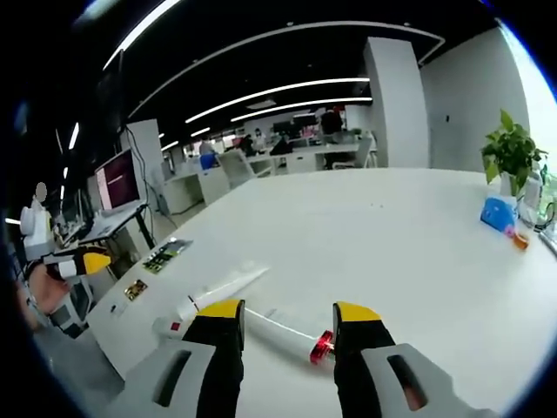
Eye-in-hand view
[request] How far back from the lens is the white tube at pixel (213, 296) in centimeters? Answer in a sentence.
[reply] The camera sees the white tube at pixel (213, 296) at a depth of 25.7 cm.
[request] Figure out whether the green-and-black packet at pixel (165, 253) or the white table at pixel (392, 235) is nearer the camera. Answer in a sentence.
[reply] Between the green-and-black packet at pixel (165, 253) and the white table at pixel (392, 235), the nearer to the camera turns out to be the white table.
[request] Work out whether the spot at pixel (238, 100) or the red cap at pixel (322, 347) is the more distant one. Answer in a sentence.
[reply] Out of the spot at pixel (238, 100) and the red cap at pixel (322, 347), the one further from the camera is the spot at pixel (238, 100).
